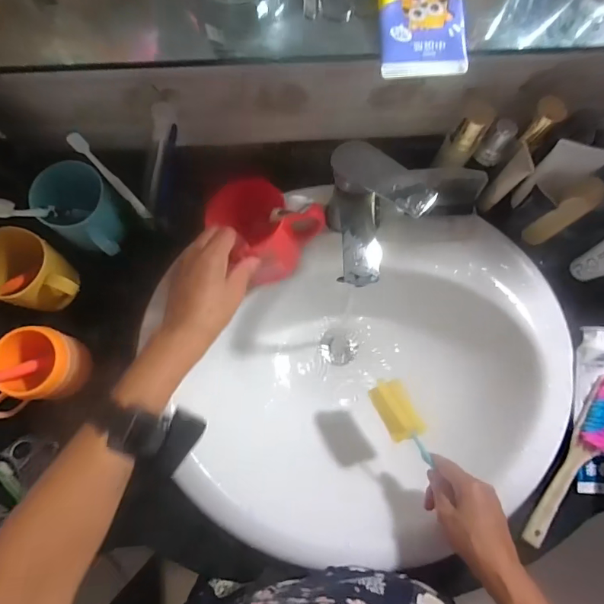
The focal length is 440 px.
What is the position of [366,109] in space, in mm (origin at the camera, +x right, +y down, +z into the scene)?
(77, -233, 521)

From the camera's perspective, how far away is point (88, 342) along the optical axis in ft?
2.11

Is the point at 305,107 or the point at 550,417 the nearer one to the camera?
the point at 305,107

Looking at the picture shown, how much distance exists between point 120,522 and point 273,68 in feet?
2.47

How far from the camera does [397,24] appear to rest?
265 millimetres

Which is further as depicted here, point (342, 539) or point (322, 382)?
point (322, 382)

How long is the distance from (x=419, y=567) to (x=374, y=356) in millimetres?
298

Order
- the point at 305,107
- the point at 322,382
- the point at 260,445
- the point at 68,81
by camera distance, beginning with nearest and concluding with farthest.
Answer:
the point at 68,81 → the point at 305,107 → the point at 260,445 → the point at 322,382

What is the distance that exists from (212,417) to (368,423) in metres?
0.23

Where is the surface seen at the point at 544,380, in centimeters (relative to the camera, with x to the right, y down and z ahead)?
(30.4, 9.7, 56.2)

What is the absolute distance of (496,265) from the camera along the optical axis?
1.956ft

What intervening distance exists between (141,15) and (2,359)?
0.38 metres

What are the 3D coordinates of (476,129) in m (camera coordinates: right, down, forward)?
(0.195, -0.195, 0.490)

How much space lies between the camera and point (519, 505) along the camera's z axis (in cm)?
54.0

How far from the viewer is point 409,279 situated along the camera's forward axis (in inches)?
25.94

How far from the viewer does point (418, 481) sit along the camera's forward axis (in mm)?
586

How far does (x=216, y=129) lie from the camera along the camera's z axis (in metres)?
0.48

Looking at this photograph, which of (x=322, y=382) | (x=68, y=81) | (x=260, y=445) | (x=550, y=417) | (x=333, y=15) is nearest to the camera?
(x=333, y=15)

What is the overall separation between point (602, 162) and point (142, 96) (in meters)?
0.51

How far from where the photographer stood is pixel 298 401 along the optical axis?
0.69m

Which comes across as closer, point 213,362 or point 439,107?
point 439,107

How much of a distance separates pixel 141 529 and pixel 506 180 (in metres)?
0.81

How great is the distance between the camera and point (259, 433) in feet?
2.09
